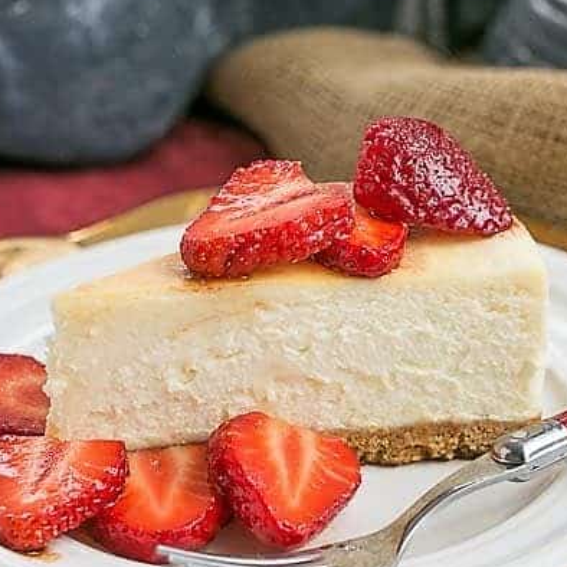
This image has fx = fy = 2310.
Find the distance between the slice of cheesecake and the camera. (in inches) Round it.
I'd estimate 19 inches.
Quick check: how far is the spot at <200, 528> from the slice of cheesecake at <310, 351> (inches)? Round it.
Somewhere around 2 inches.
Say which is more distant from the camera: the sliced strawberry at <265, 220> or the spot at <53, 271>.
The spot at <53, 271> sits farther back.
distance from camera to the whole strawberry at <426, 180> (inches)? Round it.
The whole strawberry at <426, 180> sits about 19 inches away.
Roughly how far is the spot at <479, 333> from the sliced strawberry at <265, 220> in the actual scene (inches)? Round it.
They're about 2 inches apart.
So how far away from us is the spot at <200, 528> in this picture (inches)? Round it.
Its depth is about 17 inches.
